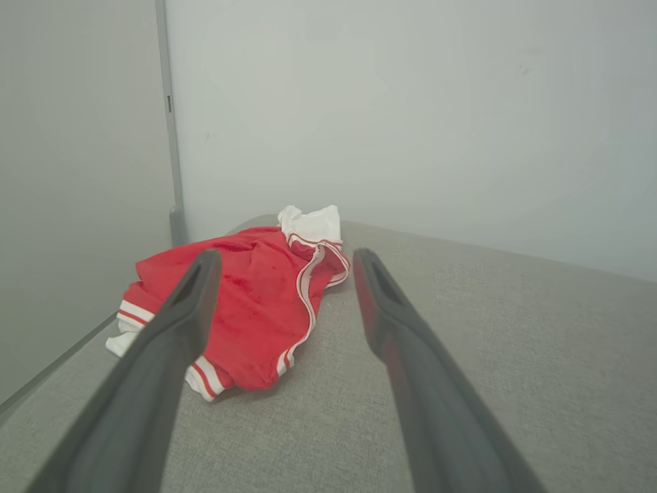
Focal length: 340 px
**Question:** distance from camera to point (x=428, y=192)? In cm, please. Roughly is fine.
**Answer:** ~68 centimetres

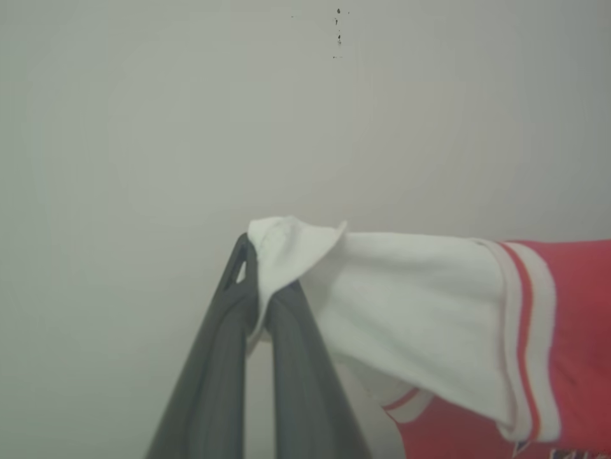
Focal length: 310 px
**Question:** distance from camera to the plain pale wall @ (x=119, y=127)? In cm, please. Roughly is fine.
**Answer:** ~32 centimetres

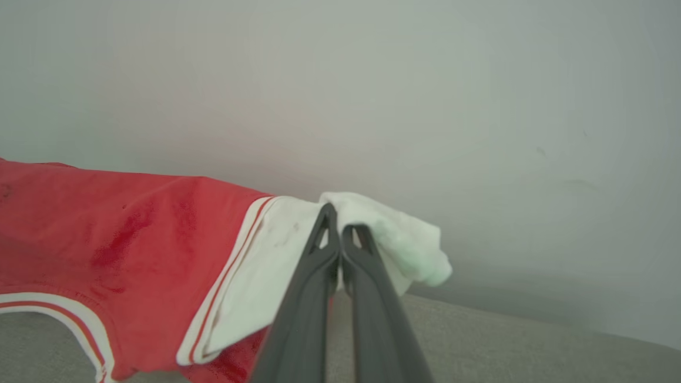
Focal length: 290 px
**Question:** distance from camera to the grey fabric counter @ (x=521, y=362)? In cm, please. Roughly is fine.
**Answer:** ~22 centimetres

